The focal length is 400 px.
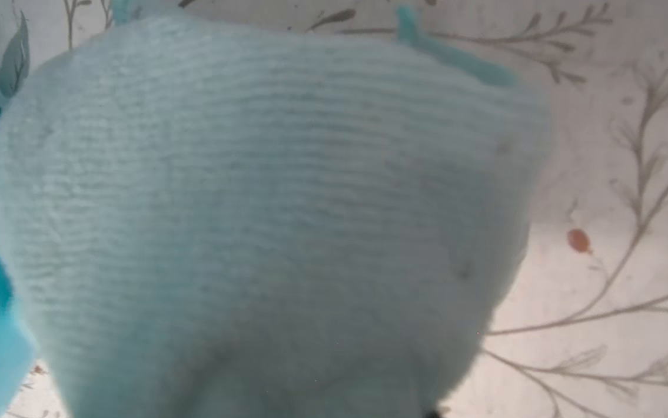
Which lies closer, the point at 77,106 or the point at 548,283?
the point at 77,106

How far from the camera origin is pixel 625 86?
13.5 cm

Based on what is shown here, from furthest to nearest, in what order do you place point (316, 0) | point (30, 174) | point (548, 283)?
point (548, 283) → point (316, 0) → point (30, 174)

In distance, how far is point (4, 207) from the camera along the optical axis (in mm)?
68

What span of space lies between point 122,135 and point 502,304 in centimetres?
13.8

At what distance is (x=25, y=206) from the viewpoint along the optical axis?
68 millimetres

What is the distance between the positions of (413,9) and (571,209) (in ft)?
0.263

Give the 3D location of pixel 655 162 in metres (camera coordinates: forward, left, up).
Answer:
(0.140, -0.098, 0.014)

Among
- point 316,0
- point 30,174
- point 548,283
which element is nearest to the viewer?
point 30,174

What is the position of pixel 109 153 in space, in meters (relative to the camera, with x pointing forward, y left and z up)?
(0.068, 0.042, 0.010)

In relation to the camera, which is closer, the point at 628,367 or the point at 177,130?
the point at 177,130

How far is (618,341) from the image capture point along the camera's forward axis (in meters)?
0.156

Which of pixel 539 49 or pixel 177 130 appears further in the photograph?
pixel 539 49

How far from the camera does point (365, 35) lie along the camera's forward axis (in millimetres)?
133

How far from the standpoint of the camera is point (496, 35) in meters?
0.132

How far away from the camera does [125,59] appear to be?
7.1 cm

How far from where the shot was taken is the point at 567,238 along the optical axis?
14.8 cm

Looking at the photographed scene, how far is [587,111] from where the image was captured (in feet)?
0.450

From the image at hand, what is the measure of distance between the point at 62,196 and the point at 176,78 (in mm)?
30

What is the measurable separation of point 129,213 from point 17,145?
0.086ft

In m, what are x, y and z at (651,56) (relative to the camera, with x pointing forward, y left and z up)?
(0.132, -0.093, 0.043)

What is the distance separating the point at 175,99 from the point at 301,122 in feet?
0.079

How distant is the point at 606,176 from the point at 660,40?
0.129 ft
